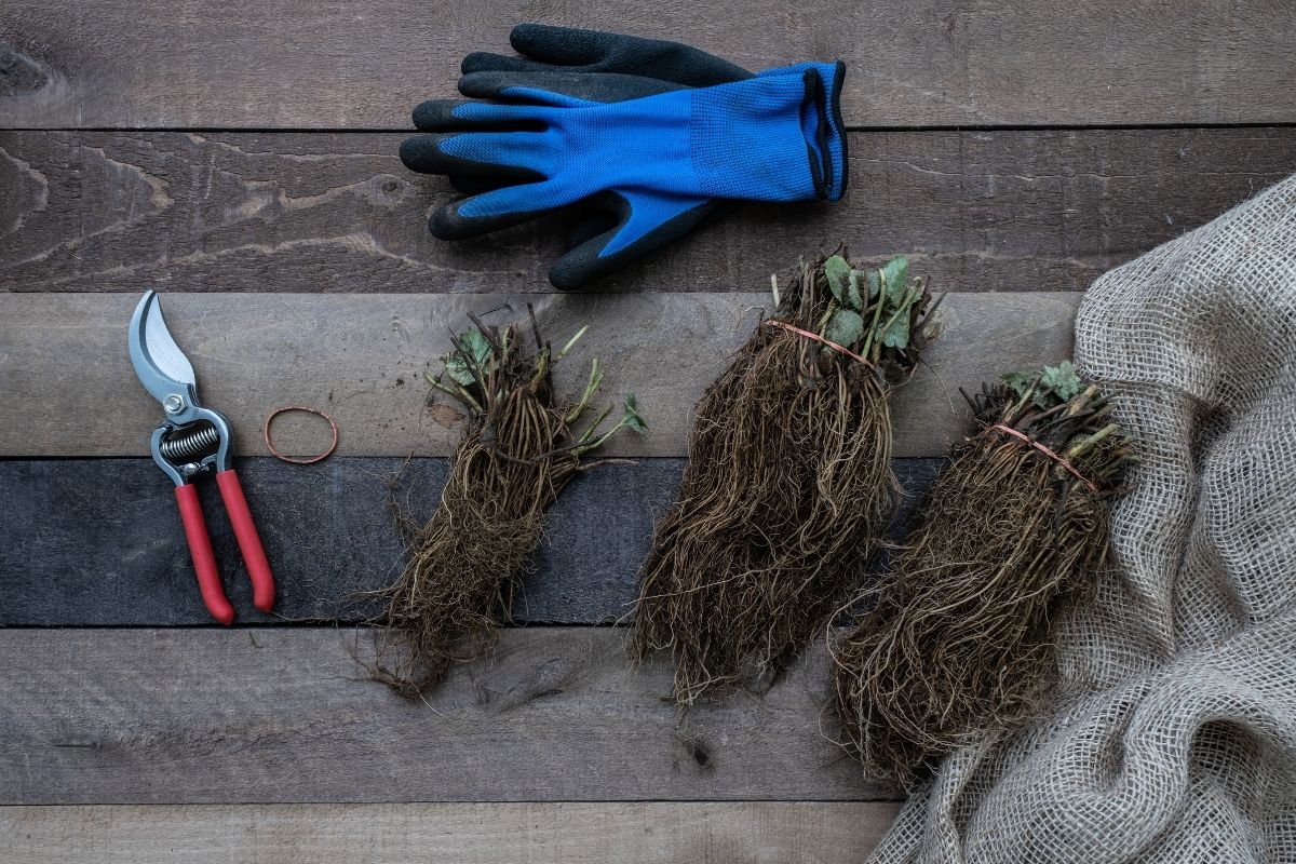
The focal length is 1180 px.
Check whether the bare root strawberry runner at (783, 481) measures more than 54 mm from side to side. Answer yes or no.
yes
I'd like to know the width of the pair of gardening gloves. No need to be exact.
128 mm
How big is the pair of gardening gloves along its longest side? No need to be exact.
253 mm
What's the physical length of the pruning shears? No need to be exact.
189 mm
